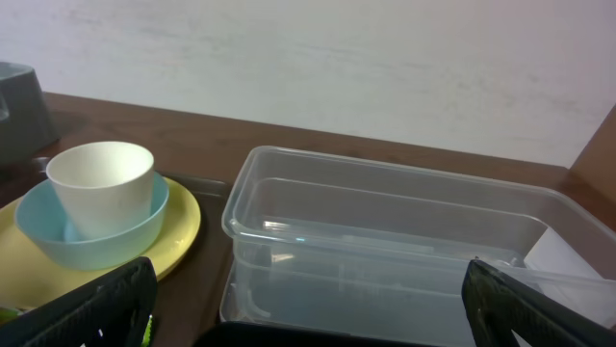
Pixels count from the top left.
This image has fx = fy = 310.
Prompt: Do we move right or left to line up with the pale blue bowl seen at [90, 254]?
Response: left

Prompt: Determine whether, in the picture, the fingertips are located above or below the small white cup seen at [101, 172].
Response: below

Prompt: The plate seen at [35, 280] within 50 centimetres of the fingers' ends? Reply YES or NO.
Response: YES

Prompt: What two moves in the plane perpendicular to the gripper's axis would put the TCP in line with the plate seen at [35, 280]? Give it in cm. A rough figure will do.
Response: 22 centimetres to the left; 11 centimetres down

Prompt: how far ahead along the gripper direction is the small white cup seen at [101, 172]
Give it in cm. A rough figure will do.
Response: 18 centimetres

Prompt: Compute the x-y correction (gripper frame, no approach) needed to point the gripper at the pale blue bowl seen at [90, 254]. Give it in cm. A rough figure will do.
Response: 17 centimetres to the left; 9 centimetres down

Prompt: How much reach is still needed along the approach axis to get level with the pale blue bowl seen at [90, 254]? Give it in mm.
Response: 124 millimetres

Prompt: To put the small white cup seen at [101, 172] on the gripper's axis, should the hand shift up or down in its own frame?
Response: down

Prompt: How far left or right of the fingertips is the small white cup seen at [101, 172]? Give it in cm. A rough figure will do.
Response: 18 centimetres to the left

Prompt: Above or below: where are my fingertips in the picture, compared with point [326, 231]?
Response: below

